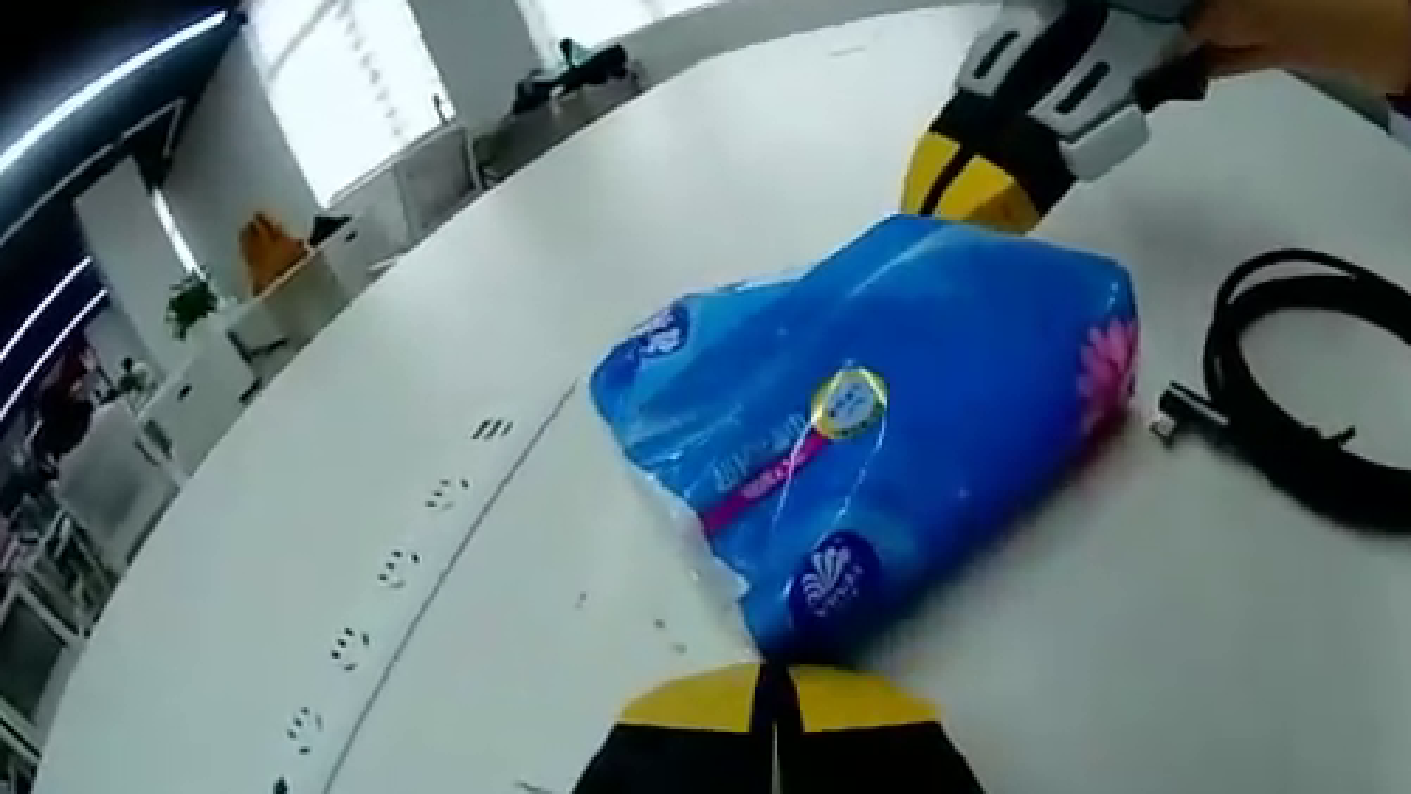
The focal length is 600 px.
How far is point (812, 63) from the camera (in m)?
0.866
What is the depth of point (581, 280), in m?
0.395
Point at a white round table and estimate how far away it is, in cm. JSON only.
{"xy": [463, 378], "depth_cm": 33.7}
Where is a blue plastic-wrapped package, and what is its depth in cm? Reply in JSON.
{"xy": [871, 420], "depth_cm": 13.5}
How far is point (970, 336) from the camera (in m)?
0.139
